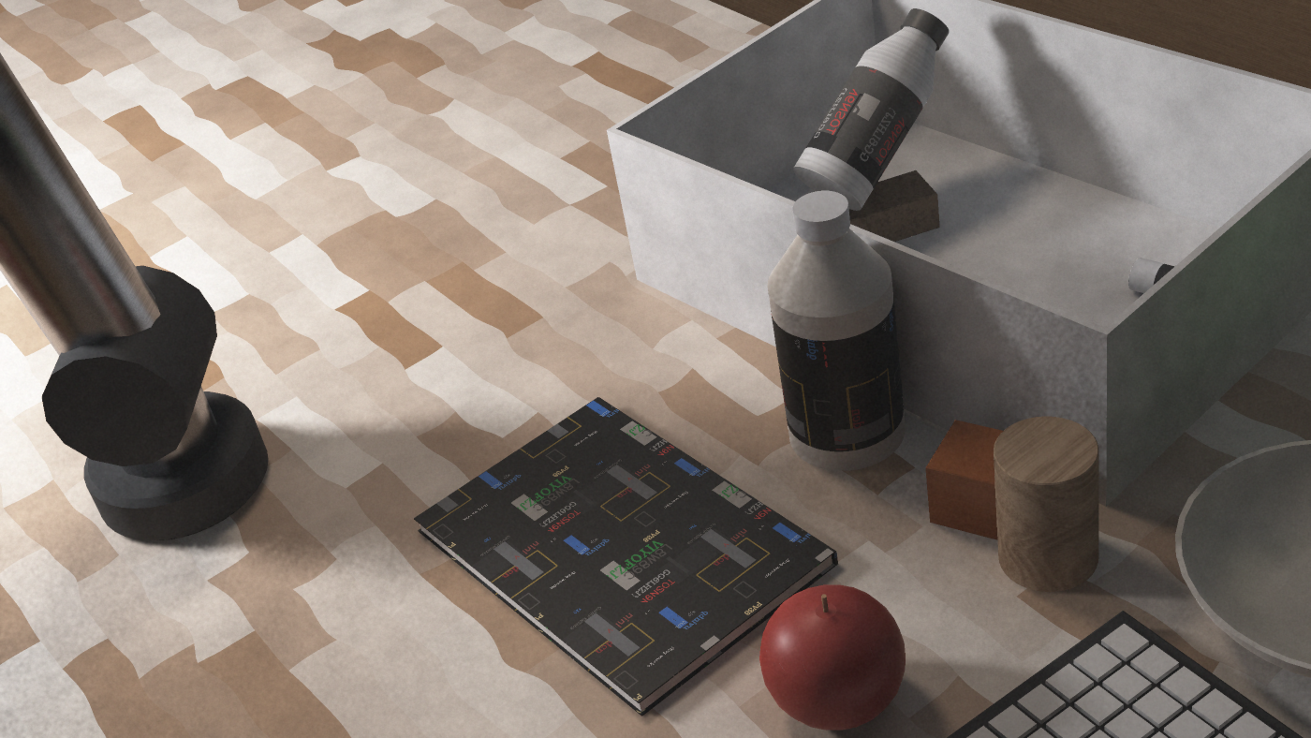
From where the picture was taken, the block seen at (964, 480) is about 916 millimetres away.
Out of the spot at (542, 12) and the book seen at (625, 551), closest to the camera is the book seen at (625, 551).
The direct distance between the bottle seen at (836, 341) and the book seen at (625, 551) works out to 166 millimetres.
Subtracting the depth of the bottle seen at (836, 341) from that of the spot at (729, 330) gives 182 millimetres.
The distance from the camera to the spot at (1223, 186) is 1094 millimetres.
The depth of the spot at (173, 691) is 942 millimetres.
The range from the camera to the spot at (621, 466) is 1012 millimetres.
